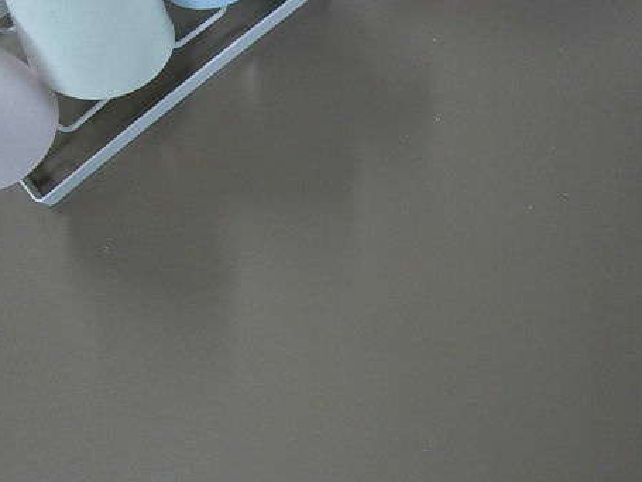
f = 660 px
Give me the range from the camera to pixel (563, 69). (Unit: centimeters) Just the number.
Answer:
40.0
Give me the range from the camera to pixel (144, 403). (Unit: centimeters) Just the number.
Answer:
40.8
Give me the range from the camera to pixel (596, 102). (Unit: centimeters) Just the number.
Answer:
39.5
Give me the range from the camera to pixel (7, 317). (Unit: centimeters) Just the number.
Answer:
42.6
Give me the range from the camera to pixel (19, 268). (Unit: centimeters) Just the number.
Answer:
42.9
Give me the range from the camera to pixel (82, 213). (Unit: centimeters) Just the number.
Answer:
42.8
